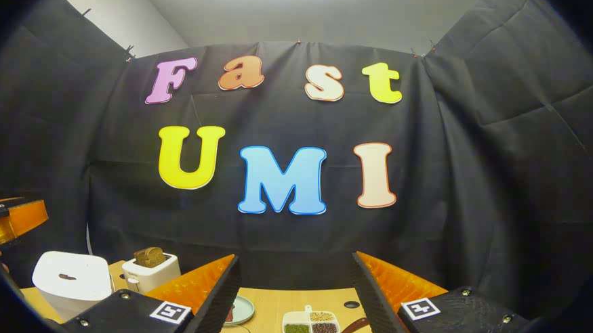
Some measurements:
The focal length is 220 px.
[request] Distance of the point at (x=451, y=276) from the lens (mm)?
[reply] 560
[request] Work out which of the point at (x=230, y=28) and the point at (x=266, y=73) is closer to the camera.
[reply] point at (x=266, y=73)
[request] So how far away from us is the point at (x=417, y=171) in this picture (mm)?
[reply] 847
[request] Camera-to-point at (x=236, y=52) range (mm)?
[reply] 1029
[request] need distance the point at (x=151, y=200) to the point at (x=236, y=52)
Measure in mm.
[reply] 972
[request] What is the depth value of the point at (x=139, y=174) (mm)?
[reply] 798
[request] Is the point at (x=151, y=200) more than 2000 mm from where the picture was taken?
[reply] No.
